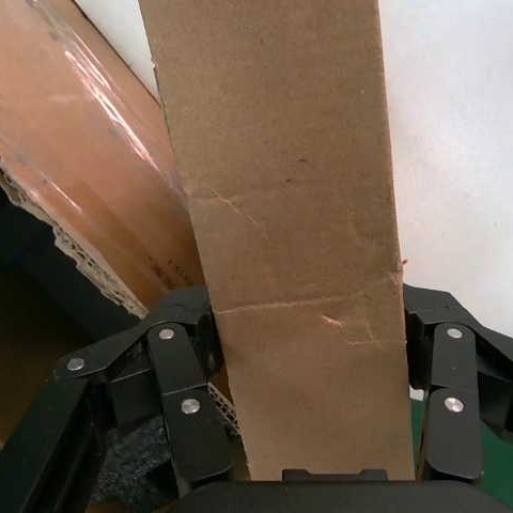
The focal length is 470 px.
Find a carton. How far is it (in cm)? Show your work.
Location: (286, 161)
Opposite edges: (198, 246), (397, 228)
Size in pixels = √((397 - 198)² + (246 - 228)²) = 200 px
True size ≈ 5.3 cm
Distance from the camera = focal length · true size / size in pixels = 470 · 5.3 / 200 = 12.5 cm
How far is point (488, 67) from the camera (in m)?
0.343
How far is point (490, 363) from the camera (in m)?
0.117
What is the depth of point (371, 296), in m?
0.125
